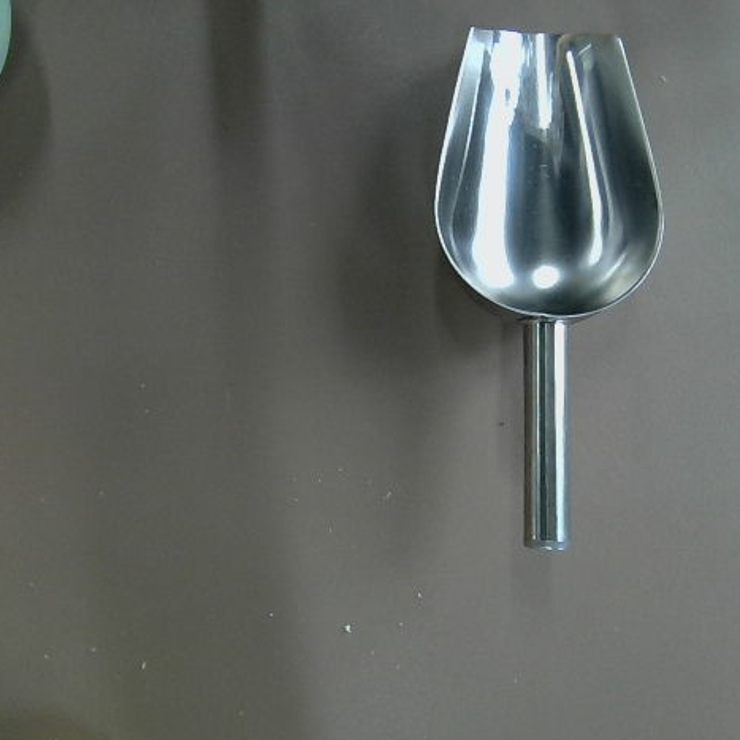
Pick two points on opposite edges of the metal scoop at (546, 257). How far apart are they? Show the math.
Actual span ≈ 23.0 cm
Endpoints: (531, 545), (558, 35)
Span in the image = sqrt((558 - 531)^2 + (545 - 35)^2) = 511 px
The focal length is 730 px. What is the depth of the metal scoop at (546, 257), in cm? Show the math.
Depth = focal length * actual span / span in the image = 730 * 23.0 / 511 = 32.9 cm
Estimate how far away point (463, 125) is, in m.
0.322
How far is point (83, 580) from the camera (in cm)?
34.2
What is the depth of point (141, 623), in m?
0.343
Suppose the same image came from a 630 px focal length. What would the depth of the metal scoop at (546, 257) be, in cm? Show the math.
Depth = focal length * actual span / span in the image = 630 * 23.0 / 511 = 28.4 cm
